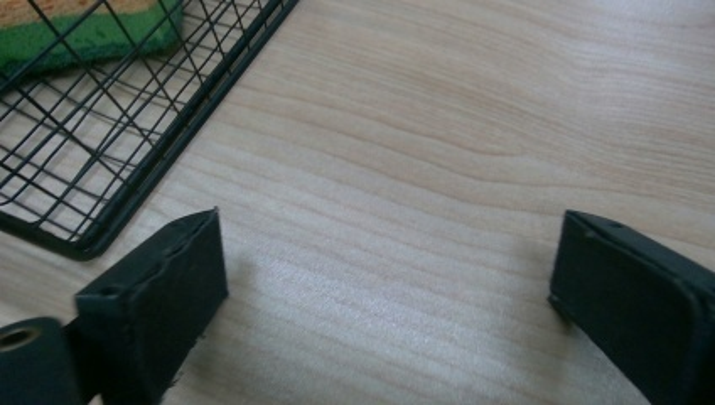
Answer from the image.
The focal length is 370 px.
- camera-to-spot at pixel <569, 51> distance: 137 mm
- the spot at pixel <312, 385> depth value: 87 mm
- d(the spot at pixel <569, 51>, the spot at pixel <653, 264>): 107 mm
- the spot at pixel <172, 306> depth (from camera): 64 mm
- which nearer the spot at pixel <309, 75> or the spot at pixel <324, 363>: The spot at pixel <324, 363>
- depth to the spot at pixel <76, 44>: 125 mm
- camera range to the spot at pixel <653, 264>: 60 mm
- Distance (the spot at pixel <76, 44>, the spot at pixel <324, 363>): 134 mm
